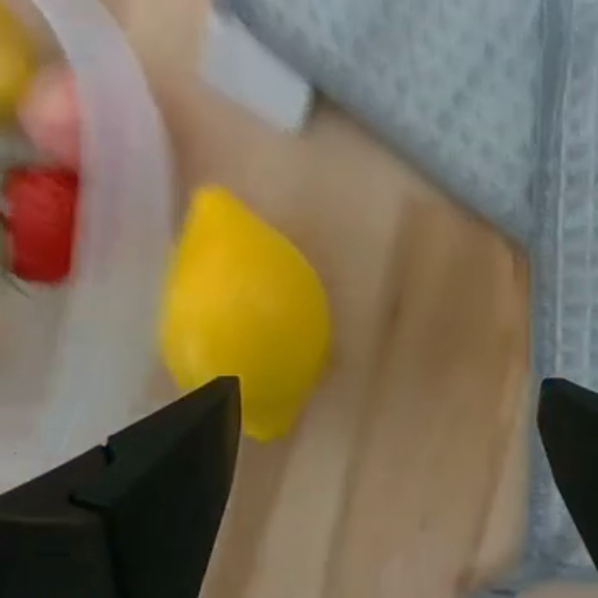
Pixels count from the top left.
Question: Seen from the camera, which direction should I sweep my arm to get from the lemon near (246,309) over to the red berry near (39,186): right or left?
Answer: Left

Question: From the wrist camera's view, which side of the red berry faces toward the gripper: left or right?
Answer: Right

